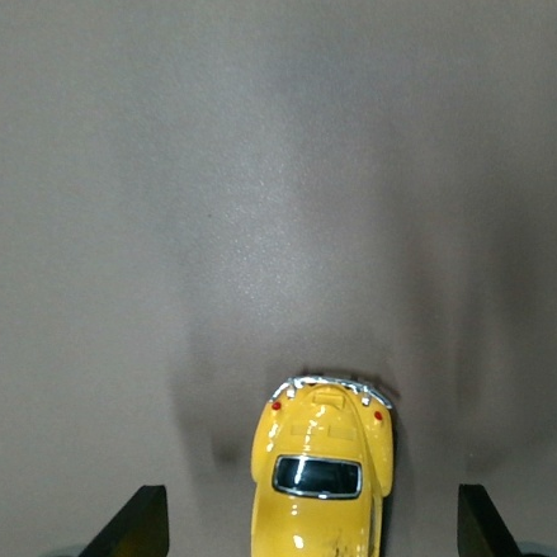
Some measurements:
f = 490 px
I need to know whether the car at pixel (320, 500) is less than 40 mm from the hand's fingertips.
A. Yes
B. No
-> A
